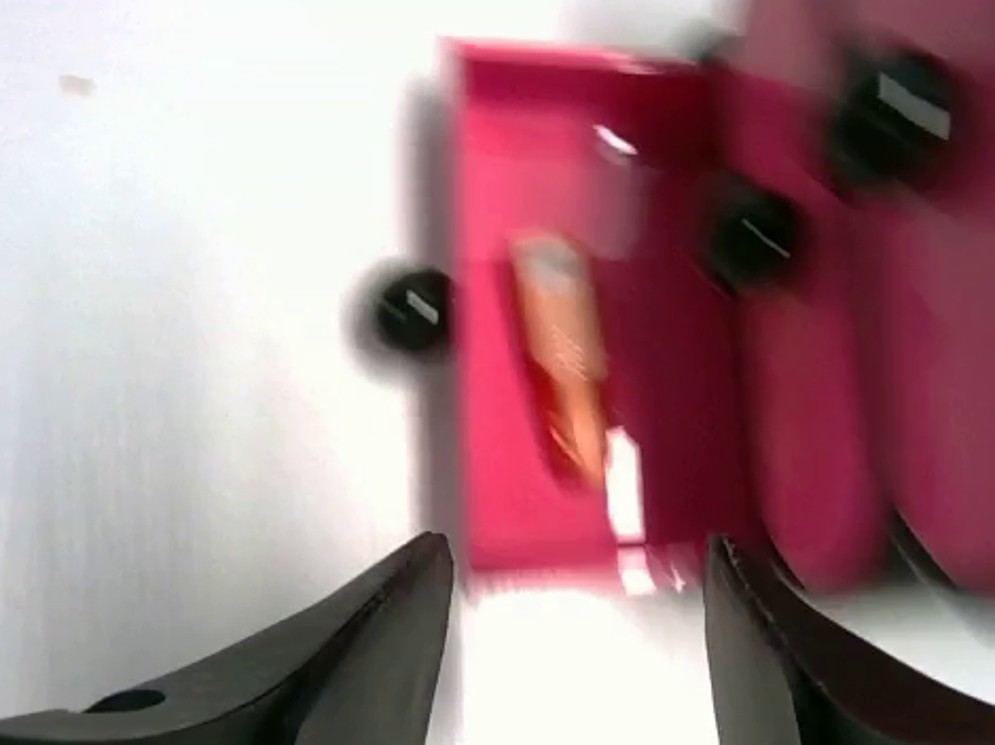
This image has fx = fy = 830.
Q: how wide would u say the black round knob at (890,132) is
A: about 0.025 meters
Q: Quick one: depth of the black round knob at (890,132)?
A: about 0.169 meters
